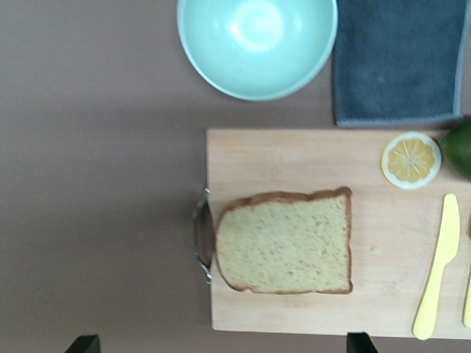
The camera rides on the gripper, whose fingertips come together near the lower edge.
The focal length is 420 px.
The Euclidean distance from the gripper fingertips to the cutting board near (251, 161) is 28.1 centimeters.
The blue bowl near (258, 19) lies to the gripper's right.
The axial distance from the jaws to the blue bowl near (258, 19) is 25.1 centimeters.
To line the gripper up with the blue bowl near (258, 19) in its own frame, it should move 1.8 centimeters right and 19.0 centimeters up.
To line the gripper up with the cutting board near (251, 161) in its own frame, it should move 1.3 centimeters right and 5.5 centimeters up.
